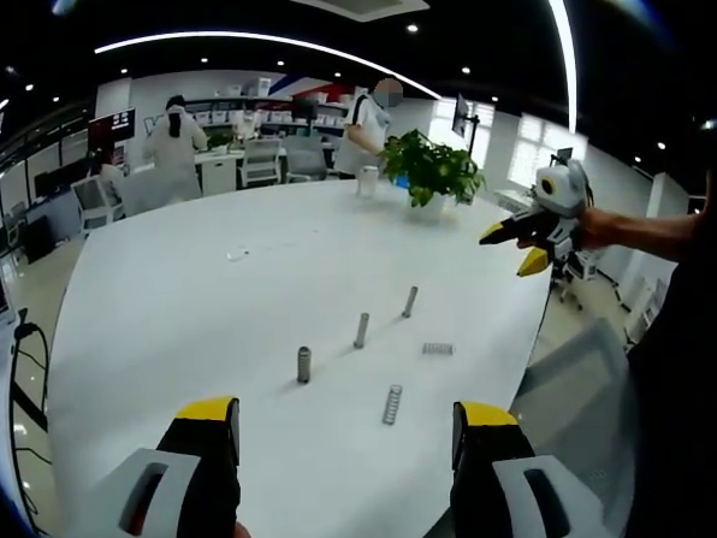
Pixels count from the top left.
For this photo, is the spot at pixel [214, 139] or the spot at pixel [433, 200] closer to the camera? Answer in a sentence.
Between the spot at pixel [214, 139] and the spot at pixel [433, 200], the one closer to the camera is the spot at pixel [433, 200].
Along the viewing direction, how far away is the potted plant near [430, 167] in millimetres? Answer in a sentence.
The range from the camera to the potted plant near [430, 167] is 784 mm.
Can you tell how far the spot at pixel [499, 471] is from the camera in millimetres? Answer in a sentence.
The photo places the spot at pixel [499, 471] at a depth of 49 mm.
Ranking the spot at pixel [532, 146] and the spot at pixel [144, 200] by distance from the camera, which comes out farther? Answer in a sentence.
Ranking the spot at pixel [532, 146] and the spot at pixel [144, 200] by depth, the farther comes out as the spot at pixel [532, 146].
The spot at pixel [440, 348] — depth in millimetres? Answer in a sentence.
In this image, the depth of the spot at pixel [440, 348] is roughly 363 mm.
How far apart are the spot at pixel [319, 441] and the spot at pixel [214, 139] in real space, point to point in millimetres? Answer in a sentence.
The distance of the spot at pixel [319, 441] from the spot at pixel [214, 139] is about 3845 mm.
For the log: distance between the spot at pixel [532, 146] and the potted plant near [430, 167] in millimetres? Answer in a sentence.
The Euclidean distance from the spot at pixel [532, 146] to the potted plant near [430, 167] measures 5307 mm.
